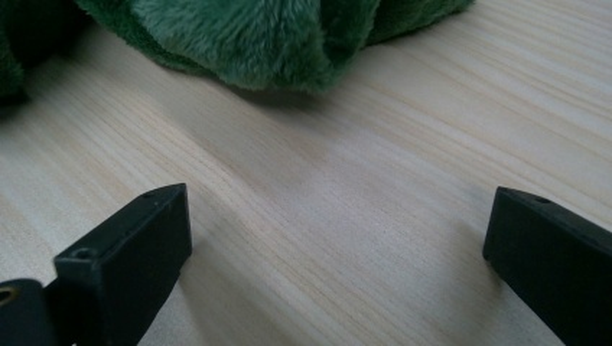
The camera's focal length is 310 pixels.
When you look at this photo, can you tell me which of the two, pixel (231, 49) or pixel (524, 199), is positioned farther away from the camera that took it? Tell me briefly. Between pixel (231, 49) and pixel (524, 199), the object deeper in the scene is pixel (231, 49).
what is distance of pixel (237, 170) to the camera
Tell me briefly. Measured from the camera, pixel (237, 170) is 111 millimeters away.
Find how much deeper pixel (355, 113) is than pixel (517, 329) in this image. Tell me briefly. Relative to the camera, pixel (355, 113) is deeper than pixel (517, 329) by 35 millimeters.
Quick one: pixel (261, 228) nearer the lens than pixel (169, 234)? Reply YES or NO. NO
How far is pixel (517, 329) from pixel (169, 234)? Tell me briefly. Measured in 3D, the distance from pixel (517, 329) to pixel (169, 234) is 96 millimeters.
